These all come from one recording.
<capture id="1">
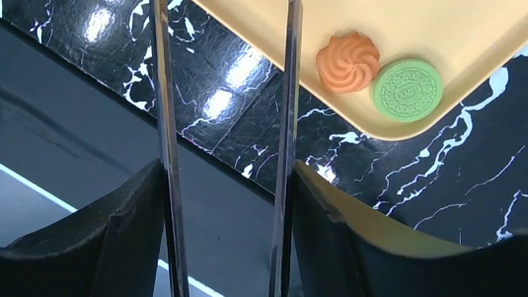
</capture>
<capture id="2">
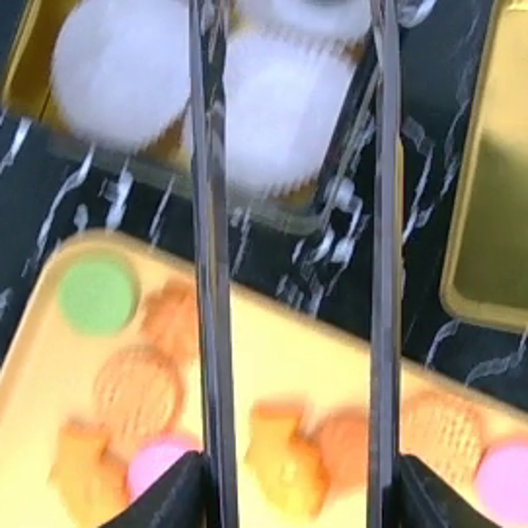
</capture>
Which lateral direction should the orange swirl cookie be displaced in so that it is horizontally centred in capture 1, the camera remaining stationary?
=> Left.
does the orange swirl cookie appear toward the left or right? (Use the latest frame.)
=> Left.
